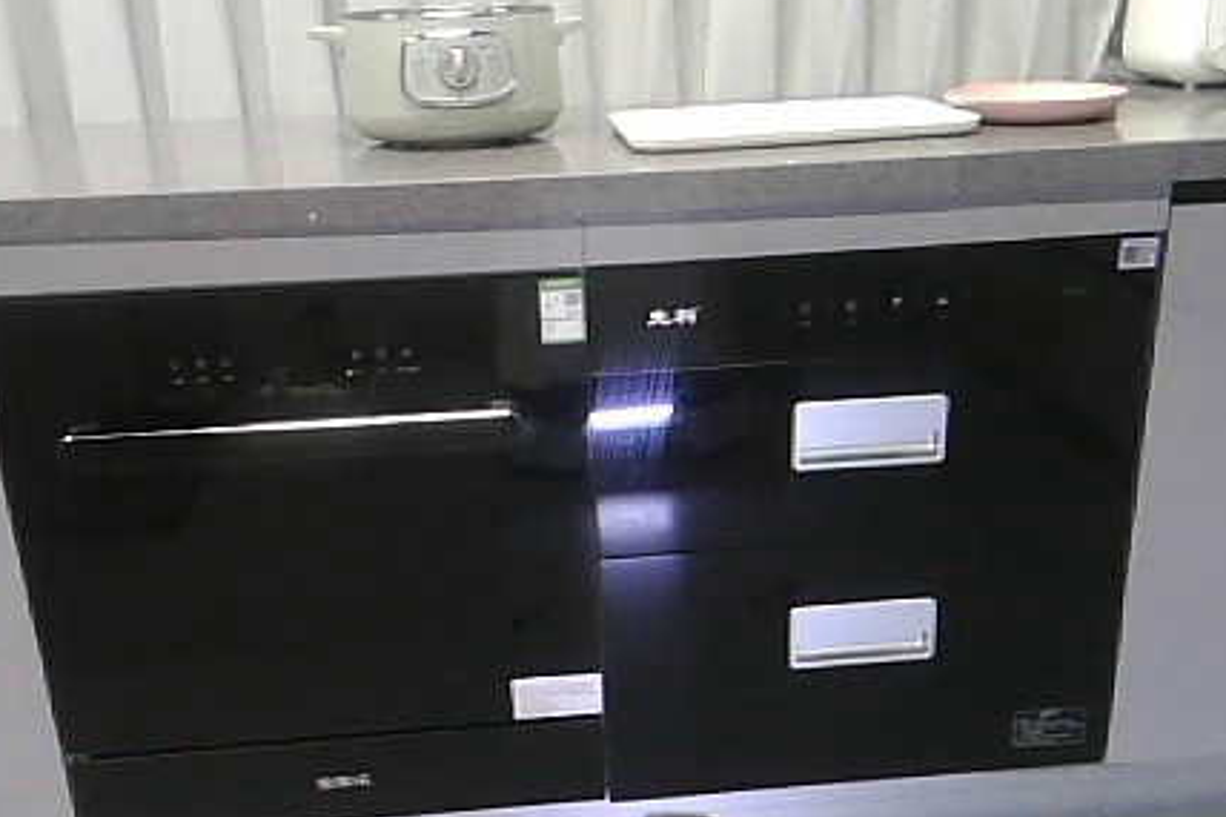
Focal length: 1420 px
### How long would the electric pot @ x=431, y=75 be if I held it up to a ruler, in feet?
around 0.8 ft

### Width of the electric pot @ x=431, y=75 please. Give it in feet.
around 0.4 ft

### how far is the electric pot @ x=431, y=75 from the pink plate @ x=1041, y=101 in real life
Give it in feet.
around 2.1 ft

